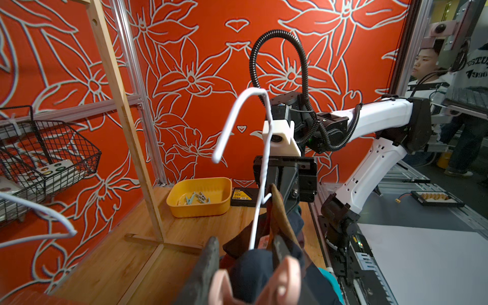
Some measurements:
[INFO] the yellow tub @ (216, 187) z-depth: 772 mm
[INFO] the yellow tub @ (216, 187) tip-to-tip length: 251 mm
